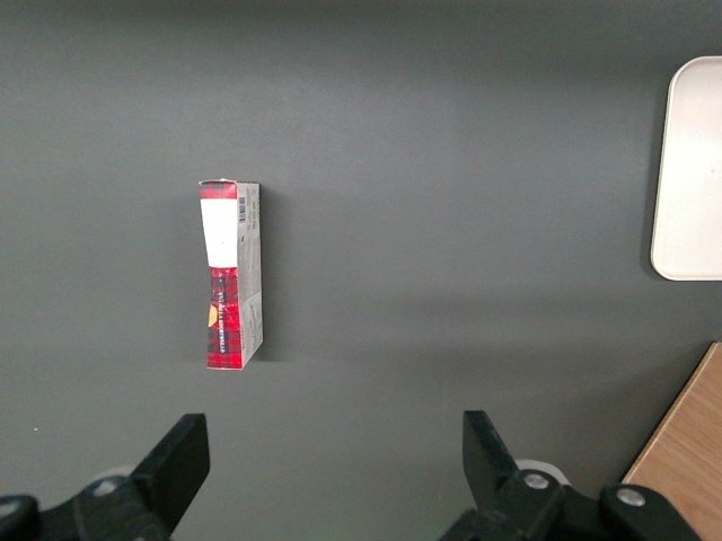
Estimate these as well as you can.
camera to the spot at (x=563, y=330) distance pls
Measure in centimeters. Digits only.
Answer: 56.8
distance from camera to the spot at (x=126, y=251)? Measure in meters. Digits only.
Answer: 0.547
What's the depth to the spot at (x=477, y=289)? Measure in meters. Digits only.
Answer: 0.559
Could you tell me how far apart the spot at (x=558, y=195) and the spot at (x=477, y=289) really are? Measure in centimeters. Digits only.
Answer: 15.1
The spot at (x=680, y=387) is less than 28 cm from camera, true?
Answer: no
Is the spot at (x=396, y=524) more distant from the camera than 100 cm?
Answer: no
